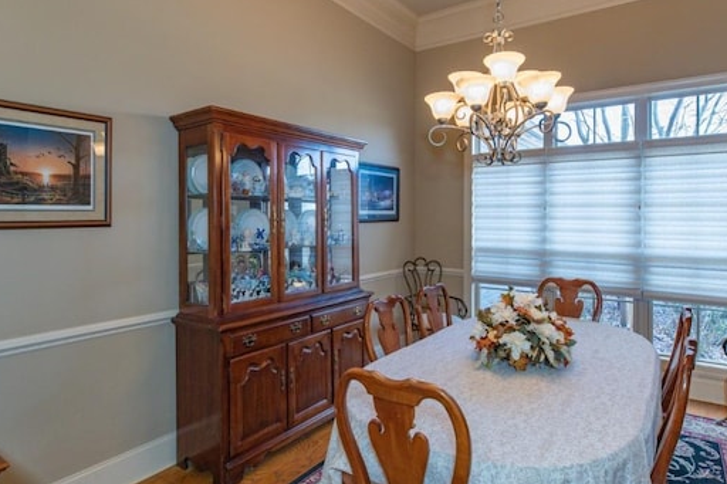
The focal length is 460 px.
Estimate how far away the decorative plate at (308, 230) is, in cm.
318.4
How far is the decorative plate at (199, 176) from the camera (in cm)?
267.6
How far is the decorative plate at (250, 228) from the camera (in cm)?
280.3
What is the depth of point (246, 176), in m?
2.76
